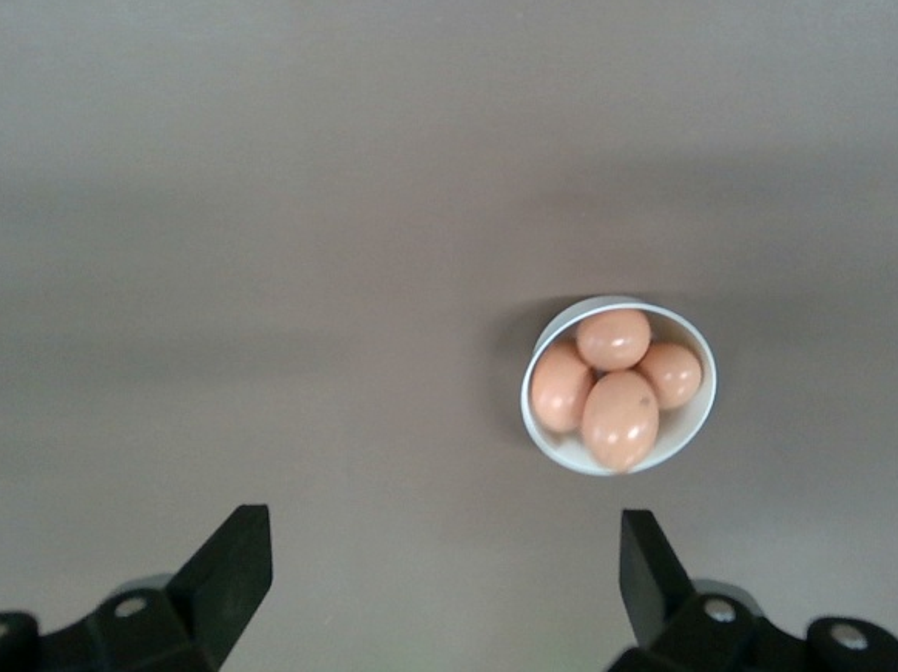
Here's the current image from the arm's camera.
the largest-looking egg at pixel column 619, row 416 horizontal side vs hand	Right.
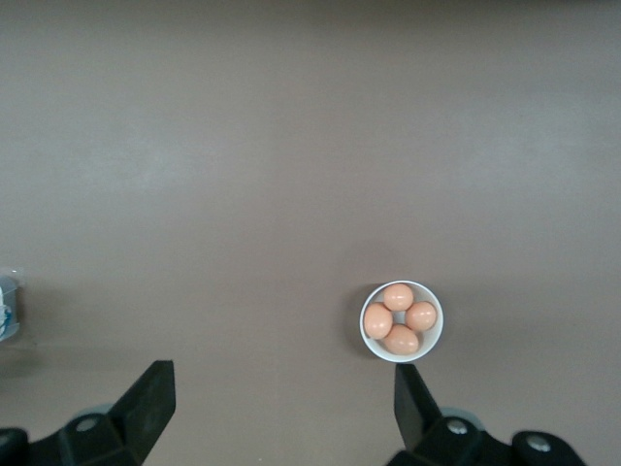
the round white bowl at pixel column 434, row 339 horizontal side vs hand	Right.
